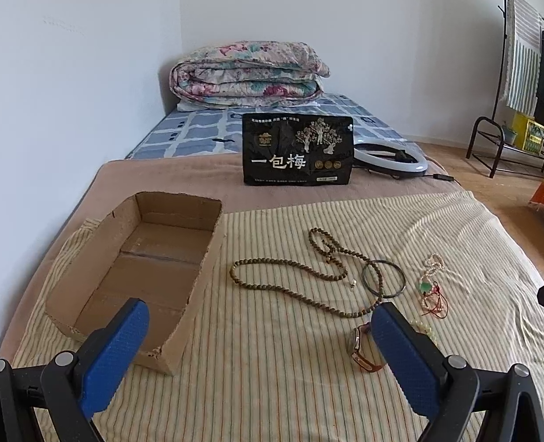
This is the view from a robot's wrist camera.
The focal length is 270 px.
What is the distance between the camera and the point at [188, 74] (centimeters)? Around 105.0 cm
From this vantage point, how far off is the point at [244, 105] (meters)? Around 1.182 m
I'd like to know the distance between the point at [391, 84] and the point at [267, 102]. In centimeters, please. Around 101.9 cm
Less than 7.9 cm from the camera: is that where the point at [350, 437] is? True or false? False
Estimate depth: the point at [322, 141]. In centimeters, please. Around 54.1 cm
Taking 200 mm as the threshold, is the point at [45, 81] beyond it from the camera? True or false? True
